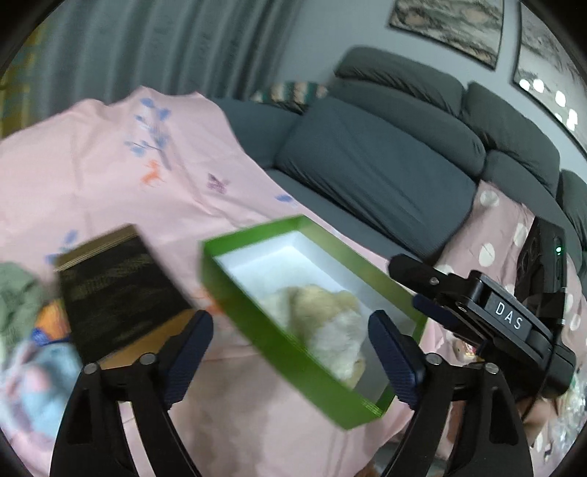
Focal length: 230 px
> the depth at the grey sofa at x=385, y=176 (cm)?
60.9
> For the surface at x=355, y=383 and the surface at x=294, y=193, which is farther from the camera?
surface at x=294, y=193
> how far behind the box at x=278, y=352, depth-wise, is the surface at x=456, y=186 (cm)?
33.2
